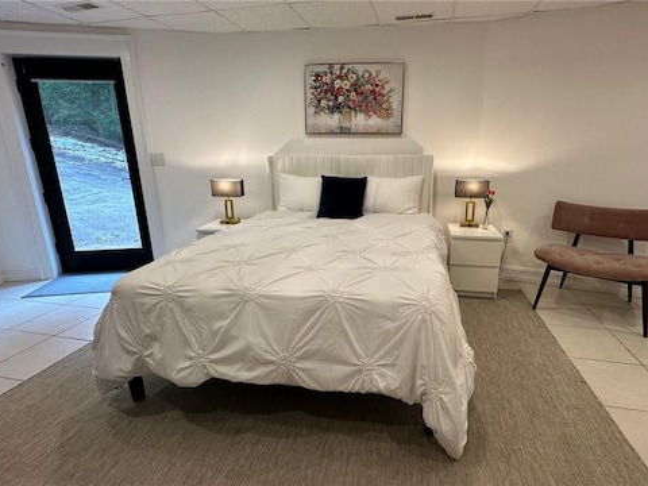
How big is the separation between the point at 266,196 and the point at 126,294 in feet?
7.44

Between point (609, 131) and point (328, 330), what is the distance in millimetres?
3045

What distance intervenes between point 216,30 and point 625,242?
4.23m

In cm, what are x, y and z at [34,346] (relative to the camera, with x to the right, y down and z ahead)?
(-196, 71, 263)

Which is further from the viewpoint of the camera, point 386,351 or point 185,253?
point 185,253

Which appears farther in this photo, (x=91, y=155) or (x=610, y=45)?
(x=91, y=155)

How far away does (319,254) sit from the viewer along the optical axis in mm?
1980

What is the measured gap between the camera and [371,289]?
152 cm

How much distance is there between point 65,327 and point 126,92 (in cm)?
227

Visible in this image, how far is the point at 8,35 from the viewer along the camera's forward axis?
3.43 metres

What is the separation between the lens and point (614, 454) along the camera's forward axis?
1.39 meters

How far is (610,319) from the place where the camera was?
251cm

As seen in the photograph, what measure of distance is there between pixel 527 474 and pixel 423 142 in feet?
9.19

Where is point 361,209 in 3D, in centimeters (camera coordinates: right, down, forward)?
(34, -29, 311)

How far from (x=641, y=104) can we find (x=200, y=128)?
4038mm

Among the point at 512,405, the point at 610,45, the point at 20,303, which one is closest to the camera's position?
the point at 512,405

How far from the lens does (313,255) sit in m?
1.96

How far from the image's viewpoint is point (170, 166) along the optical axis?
3920 mm

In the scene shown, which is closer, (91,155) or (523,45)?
(523,45)

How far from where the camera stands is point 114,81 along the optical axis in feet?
12.1

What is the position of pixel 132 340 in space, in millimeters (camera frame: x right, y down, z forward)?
(-907, 472, 1804)

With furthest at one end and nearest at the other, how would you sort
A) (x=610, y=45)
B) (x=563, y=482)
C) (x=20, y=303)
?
1. (x=20, y=303)
2. (x=610, y=45)
3. (x=563, y=482)

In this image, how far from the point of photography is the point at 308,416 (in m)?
1.76
